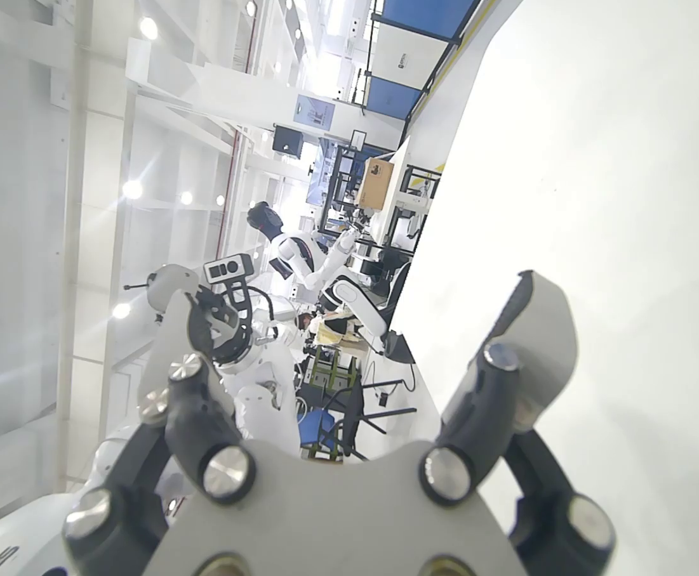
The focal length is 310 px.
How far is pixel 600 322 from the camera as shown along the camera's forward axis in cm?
18.5

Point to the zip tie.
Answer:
(136, 287)

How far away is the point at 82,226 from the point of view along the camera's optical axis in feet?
9.686

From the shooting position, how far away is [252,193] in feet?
18.690

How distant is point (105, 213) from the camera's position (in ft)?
9.674

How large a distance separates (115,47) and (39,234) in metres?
1.918

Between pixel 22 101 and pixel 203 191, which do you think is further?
pixel 203 191

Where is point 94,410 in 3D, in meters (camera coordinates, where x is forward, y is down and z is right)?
(3.519, 1.516, -3.134)

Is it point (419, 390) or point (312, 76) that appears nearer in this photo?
point (419, 390)

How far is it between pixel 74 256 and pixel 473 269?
4.040m

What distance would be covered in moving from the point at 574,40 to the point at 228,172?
5.817 metres

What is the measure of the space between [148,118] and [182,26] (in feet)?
4.350

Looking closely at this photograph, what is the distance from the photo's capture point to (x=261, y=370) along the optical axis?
0.436 m

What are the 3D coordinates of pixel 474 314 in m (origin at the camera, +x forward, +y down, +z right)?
(0.344, 0.032, 0.152)

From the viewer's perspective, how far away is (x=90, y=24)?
2494mm

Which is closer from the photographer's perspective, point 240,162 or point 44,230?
point 44,230

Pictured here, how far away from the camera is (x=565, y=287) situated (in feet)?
0.720

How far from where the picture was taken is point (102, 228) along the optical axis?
2984 mm
